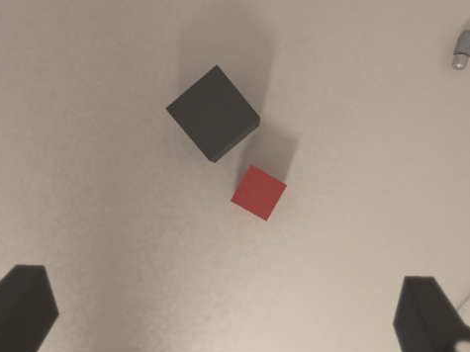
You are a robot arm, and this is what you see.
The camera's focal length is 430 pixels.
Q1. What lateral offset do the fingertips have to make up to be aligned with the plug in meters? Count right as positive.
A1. 0.202

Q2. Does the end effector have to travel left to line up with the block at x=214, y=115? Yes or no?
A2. yes

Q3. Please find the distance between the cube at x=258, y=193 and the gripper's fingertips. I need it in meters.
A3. 0.297

